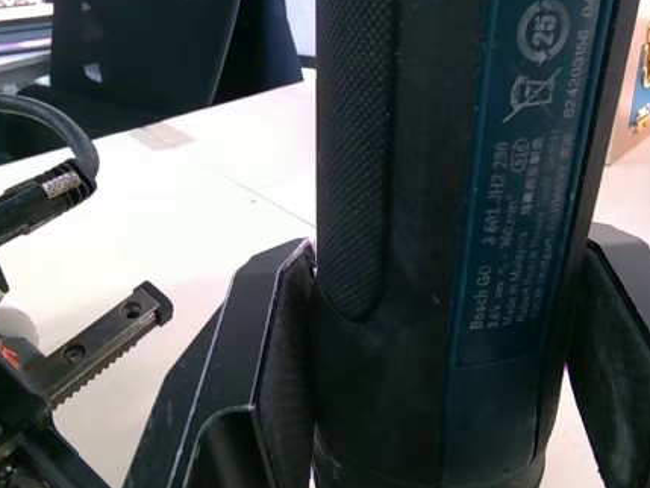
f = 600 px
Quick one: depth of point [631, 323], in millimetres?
About 64 mm.
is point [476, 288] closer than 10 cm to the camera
Yep.
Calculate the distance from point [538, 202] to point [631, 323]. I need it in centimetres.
About 1.7 cm.
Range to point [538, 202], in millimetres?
About 64 mm.
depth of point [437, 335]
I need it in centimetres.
About 7.1 cm.
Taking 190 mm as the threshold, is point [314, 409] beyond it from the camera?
Nope.
